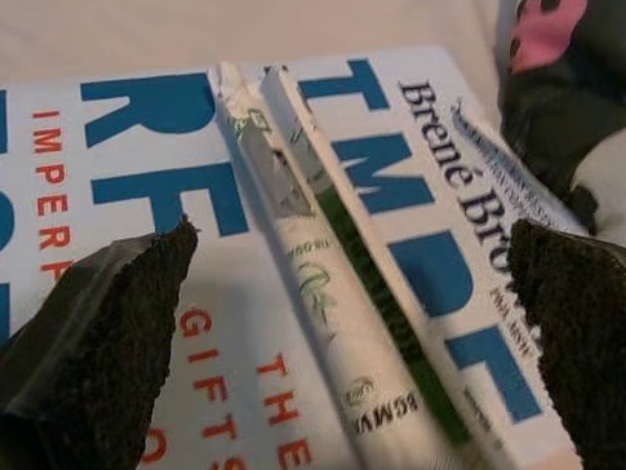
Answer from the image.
Query: Would the spot at (412, 270) be farther from the viewpoint than the spot at (319, 275)? Answer yes or no.
Result: yes
Query: Would the spot at (475, 226) be farther from the viewpoint than the spot at (340, 455)? Answer yes or no.
Result: yes
Query: Would the spot at (385, 94) be farther from the viewpoint than the spot at (36, 70)? Answer yes or no.
Result: yes
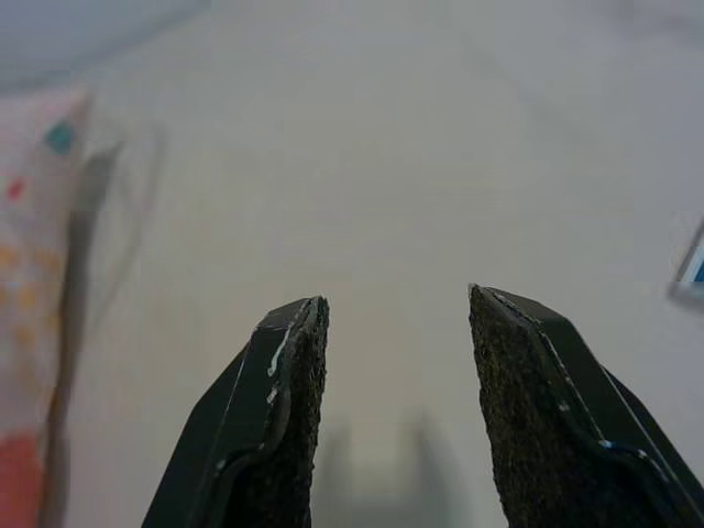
Query: Would the spot at (584, 400) be farther from the viewpoint than the spot at (156, 367)? Answer yes or no.
Result: no
Query: Would the spot at (535, 443) be farther from the viewpoint than the spot at (317, 215)? Answer yes or no.
Result: no
Query: Would the spot at (505, 458) be farther from the viewpoint than the spot at (239, 240)? Answer yes or no.
Result: no
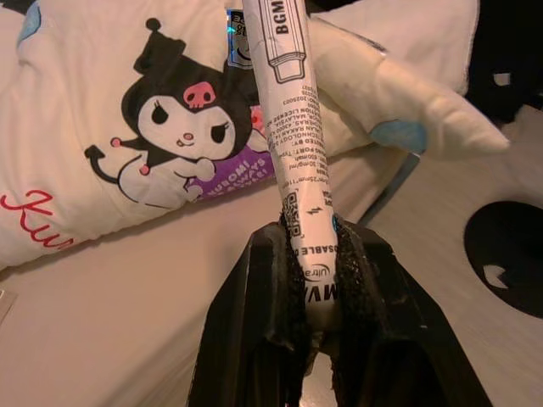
Query: Would the spot at (176, 234) be farther from the viewpoint than the spot at (281, 250)? Answer yes or no.
Result: yes
Query: Would the spot at (420, 22) be farther from the viewpoint than the spot at (288, 257)? Answer yes or no.
Result: yes
Query: Would the spot at (376, 253) be farther from the viewpoint than the spot at (12, 85)? Answer yes or no.
Result: no
